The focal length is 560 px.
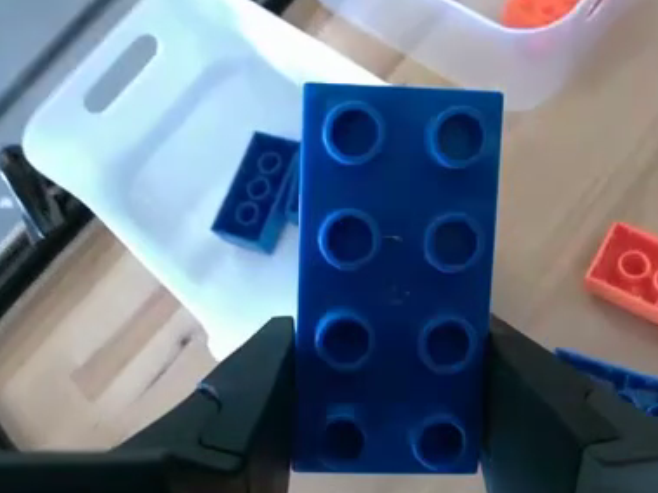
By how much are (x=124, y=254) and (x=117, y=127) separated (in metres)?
0.08

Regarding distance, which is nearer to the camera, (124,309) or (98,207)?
(98,207)

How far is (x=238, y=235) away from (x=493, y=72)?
0.16 metres

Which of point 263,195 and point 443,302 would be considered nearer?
point 443,302

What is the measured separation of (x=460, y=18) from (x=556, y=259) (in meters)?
0.13

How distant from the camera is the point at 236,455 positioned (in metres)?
0.06

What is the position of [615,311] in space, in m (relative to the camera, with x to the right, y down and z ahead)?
(0.139, 0.032, 0.271)

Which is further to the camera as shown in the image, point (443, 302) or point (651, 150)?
point (651, 150)

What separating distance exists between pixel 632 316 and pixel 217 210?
0.767ft

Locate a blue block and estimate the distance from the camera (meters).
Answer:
[396, 280], 0.088 meters

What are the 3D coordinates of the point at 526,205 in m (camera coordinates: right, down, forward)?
(0.105, -0.022, 0.299)

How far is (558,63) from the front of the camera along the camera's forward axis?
28.2cm

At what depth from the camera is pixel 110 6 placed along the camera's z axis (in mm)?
1719

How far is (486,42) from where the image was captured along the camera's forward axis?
0.27 metres

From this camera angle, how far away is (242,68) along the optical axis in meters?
0.37

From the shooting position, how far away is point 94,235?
1.201 feet

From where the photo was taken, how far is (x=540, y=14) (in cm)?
31.0

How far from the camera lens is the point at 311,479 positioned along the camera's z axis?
28.2 centimetres
